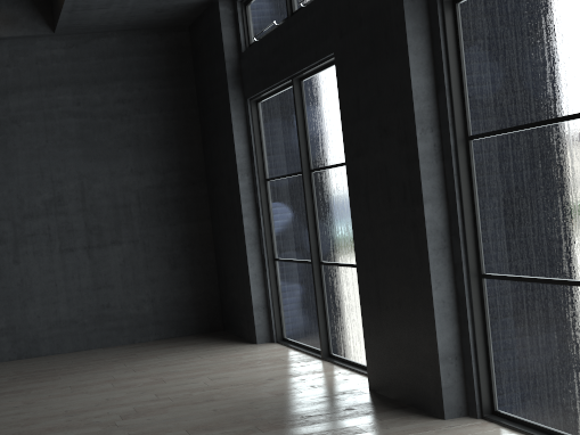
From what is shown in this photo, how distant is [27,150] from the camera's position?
1202cm

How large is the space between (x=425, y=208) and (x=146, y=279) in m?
6.49

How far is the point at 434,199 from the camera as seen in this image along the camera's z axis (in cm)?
656

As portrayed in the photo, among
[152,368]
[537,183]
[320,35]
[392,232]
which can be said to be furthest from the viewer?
[152,368]

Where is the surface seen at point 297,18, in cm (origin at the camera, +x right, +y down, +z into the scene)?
(6, -175, 909)

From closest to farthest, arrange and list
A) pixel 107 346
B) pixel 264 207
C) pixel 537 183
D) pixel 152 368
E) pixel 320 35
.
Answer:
pixel 537 183
pixel 320 35
pixel 152 368
pixel 264 207
pixel 107 346

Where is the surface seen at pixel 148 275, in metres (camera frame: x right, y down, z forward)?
(-1.75, 0.71, 12.41)

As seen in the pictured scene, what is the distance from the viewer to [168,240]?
12491 mm

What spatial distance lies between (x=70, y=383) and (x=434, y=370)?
14.5 ft

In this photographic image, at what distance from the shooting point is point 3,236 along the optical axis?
1192cm

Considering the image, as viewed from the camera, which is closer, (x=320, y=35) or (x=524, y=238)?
(x=524, y=238)

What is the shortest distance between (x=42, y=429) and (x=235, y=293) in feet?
14.8

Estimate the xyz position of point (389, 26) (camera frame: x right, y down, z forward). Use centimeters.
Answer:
(64, -125, 677)

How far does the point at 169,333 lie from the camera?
12.5m

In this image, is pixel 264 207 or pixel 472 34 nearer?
pixel 472 34

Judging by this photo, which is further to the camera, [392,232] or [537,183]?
[392,232]

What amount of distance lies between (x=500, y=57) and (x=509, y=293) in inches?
54.8

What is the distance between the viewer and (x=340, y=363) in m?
9.10

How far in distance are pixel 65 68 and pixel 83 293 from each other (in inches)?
107

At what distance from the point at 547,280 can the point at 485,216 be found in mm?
764

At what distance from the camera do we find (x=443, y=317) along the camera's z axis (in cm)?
656

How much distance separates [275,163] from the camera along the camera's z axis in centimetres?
1064

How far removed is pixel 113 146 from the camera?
40.4 feet
